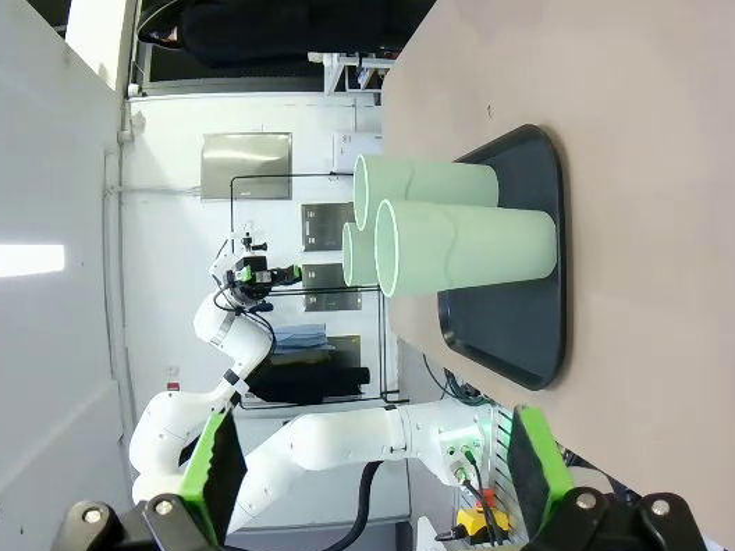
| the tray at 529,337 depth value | 49.8 cm |
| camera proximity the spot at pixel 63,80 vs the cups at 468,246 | the cups at 468,246 |
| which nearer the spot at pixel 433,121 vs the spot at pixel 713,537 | the spot at pixel 713,537 |
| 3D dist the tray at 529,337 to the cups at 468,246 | 14.1 cm |
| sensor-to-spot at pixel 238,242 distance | 101.7 cm |
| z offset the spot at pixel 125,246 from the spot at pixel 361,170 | 351.3 cm |
